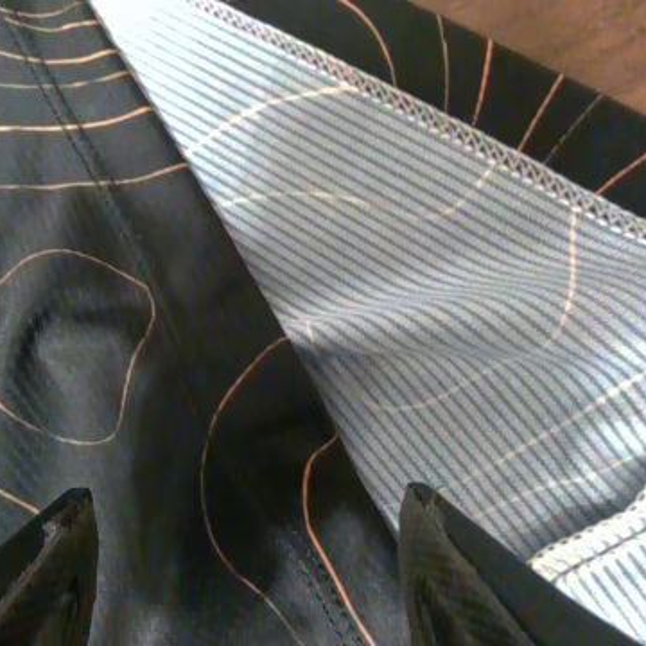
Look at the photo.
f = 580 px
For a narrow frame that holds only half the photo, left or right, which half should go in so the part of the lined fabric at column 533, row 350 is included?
right
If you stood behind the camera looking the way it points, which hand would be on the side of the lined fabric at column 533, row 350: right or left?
right
